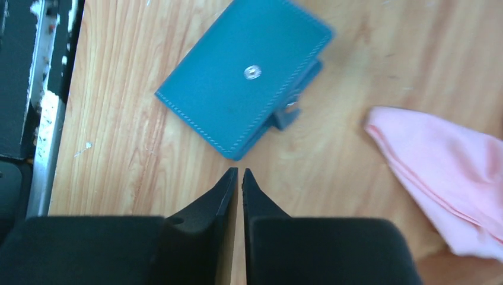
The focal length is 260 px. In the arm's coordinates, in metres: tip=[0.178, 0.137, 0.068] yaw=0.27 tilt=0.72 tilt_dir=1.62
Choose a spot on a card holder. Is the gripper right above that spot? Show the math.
Card holder: pixel (235, 85)
Going straight down, the gripper lands at: (234, 165)
Gap right in the picture: about 0.001 m
Gap up in the picture: about 0.052 m
Picture right, in the arm's axes = (cos(yaw), sin(yaw)) = (cos(0.27), sin(0.27)) = (0.964, 0.267)
Picture up, in the arm's axes = (-sin(yaw), cos(yaw)) = (-0.267, 0.964)
Move = gap right * picture right + gap up * picture up = 0.001 * (0.964, 0.267) + 0.052 * (-0.267, 0.964) = (-0.013, 0.050) m
Target = tip + move = (0.178, 0.137) + (-0.013, 0.050) = (0.165, 0.187) m
Length of the move = sqrt((-0.013)^2 + 0.050^2) = 0.052 m
Lined up (within 0.02 m)? 0.052 >= 0.02, so no
